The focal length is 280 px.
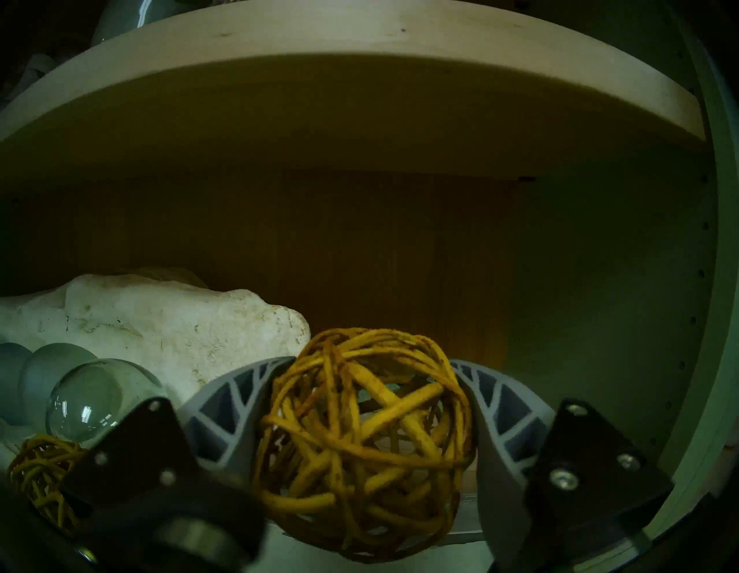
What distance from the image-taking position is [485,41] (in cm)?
9.2

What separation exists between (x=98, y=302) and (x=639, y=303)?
50.9 cm

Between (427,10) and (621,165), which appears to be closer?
(427,10)

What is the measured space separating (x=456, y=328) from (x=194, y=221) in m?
0.402

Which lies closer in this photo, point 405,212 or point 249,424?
point 249,424

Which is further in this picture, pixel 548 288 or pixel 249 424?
pixel 548 288

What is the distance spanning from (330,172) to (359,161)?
67mm

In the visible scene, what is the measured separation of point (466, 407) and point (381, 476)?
33 mm

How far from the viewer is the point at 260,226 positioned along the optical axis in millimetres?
375

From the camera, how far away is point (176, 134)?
0.185m

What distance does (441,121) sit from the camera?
164mm

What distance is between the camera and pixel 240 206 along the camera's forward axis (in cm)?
36.9

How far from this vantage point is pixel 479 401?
80mm

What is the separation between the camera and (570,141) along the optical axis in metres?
0.172

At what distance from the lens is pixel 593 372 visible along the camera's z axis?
237 millimetres

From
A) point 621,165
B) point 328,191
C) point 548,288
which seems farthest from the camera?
point 328,191

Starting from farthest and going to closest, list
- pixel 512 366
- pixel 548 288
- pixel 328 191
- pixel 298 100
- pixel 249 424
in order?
pixel 512 366
pixel 328 191
pixel 548 288
pixel 298 100
pixel 249 424

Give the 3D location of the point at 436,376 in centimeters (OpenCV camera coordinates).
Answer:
(2.2, 2.9, 8.6)

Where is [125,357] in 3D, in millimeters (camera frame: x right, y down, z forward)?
(-251, 76, 259)

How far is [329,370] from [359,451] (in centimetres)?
2.6

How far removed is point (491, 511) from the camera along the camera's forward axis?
0.063 metres

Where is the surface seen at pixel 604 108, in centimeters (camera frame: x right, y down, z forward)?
(11.3, -8.3, 10.6)

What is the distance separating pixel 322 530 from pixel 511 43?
0.179 m
